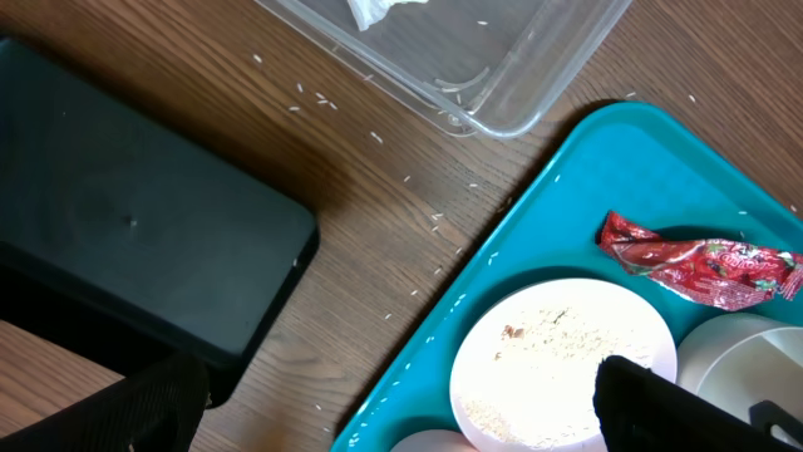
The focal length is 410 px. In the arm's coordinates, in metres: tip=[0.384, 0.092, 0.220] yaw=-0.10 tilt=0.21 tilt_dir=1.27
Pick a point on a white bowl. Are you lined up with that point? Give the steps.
White bowl: pixel (606, 300)
Where the gripper would land: (389, 199)
Error right in the image ≈ 0.172 m
Error up in the image ≈ -0.078 m
Image right, in the arm's axes = (cos(yaw), sin(yaw)) = (cos(-0.10), sin(-0.10)) = (0.995, -0.100)
Image up, in the arm's axes = (-sin(yaw), cos(yaw)) = (0.100, 0.995)
Move = error right × image right + error up × image up = 0.172 × (0.995, -0.100) + (-0.078) × (0.100, 0.995) = (0.163, -0.095) m
New position = tip + move = (0.384, 0.092) + (0.163, -0.095) = (0.547, -0.003) m
Distance to move = √(0.163² + (-0.095)²) = 0.189 m
Lined up (within 0.02 m)? 0.189 ≥ 0.02, so no
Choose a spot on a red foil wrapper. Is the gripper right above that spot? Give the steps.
Red foil wrapper: pixel (725, 274)
Where the gripper would land: (389, 199)
Error right in the image ≈ 0.247 m
Error up in the image ≈ -0.049 m
Image right, in the arm's axes = (cos(yaw), sin(yaw)) = (cos(-0.10), sin(-0.10)) = (0.995, -0.100)
Image up, in the arm's axes = (-sin(yaw), cos(yaw)) = (0.100, 0.995)
Move = error right × image right + error up × image up = 0.247 × (0.995, -0.100) + (-0.049) × (0.100, 0.995) = (0.241, -0.073) m
New position = tip + move = (0.384, 0.092) + (0.241, -0.073) = (0.625, 0.019) m
Distance to move = √(0.241² + (-0.073)²) = 0.252 m
Lined up (within 0.02 m)? 0.252 ≥ 0.02, so no
